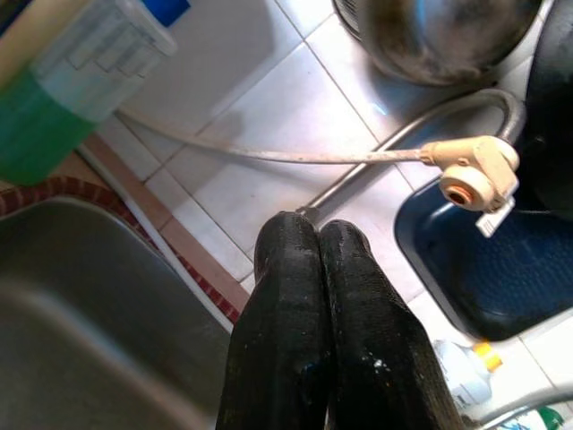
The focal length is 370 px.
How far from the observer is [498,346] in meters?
0.58

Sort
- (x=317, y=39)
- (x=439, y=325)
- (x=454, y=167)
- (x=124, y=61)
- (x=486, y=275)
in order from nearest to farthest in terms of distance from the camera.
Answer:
(x=124, y=61) → (x=454, y=167) → (x=317, y=39) → (x=486, y=275) → (x=439, y=325)

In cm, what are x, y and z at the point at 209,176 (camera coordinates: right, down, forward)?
(-10.2, -5.1, 46.9)

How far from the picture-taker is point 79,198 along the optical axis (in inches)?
13.93

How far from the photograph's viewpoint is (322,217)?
49.4cm

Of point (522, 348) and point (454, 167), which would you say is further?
point (522, 348)

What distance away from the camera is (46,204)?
32.0 centimetres

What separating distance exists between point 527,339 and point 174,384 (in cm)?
54.8

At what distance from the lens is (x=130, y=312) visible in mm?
422

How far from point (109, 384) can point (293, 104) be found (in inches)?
15.77

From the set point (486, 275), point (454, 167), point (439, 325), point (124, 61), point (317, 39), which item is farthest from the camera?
point (439, 325)

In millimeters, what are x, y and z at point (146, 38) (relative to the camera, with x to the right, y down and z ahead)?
(-101, -125, 253)

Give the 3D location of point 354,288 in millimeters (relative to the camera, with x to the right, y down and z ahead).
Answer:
(12, 13, 66)

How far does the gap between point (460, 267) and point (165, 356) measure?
1.318 feet

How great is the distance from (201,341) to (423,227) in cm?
31.5

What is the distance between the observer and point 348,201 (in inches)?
19.28

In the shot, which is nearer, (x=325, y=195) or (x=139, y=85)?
(x=139, y=85)

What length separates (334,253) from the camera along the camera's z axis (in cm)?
7.8

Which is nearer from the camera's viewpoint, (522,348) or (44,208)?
(44,208)

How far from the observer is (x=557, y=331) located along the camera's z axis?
0.58m

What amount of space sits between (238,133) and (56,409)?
35.5cm

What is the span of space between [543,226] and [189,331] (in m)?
0.47

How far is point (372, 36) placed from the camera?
353 millimetres
